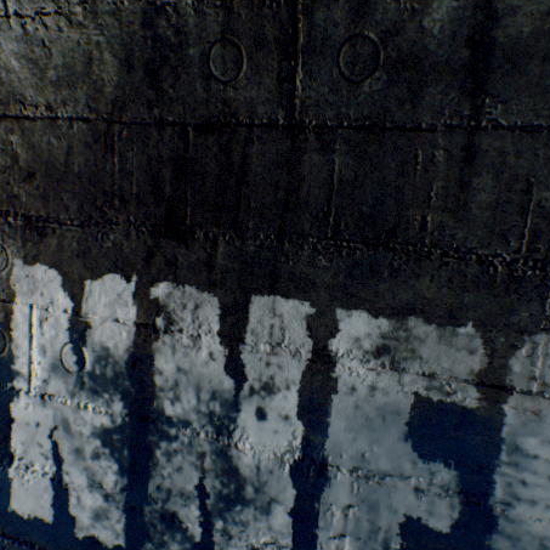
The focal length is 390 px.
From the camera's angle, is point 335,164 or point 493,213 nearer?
point 493,213

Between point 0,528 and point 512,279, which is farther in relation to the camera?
point 0,528

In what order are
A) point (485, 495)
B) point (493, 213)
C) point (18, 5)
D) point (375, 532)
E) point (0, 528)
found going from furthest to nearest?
point (0, 528) > point (18, 5) > point (375, 532) > point (485, 495) > point (493, 213)

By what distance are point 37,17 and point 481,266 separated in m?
1.55

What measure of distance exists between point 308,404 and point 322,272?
41 centimetres

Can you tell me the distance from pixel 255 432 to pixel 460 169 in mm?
1000

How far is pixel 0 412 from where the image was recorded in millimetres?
1647

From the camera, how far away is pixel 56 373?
153cm

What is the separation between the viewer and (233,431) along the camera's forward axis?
129 cm

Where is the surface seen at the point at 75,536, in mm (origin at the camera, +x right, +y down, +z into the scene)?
(-746, 992, 1572)

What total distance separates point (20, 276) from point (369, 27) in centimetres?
147

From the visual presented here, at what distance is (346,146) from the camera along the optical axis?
107 cm

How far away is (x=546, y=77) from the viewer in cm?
86

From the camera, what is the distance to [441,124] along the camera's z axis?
973mm

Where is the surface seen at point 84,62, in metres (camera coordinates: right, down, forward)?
(-0.60, -0.68, 1.30)

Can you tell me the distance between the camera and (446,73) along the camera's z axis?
0.94 m

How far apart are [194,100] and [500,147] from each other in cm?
88

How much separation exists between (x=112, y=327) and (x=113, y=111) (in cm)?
73

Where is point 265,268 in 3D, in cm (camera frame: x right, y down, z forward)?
(-2, -2, 120)

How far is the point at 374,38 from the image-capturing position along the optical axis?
38.4 inches

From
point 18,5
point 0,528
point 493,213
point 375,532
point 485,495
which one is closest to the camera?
point 493,213

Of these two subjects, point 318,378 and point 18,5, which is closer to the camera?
point 318,378

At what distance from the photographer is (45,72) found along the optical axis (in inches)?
53.6
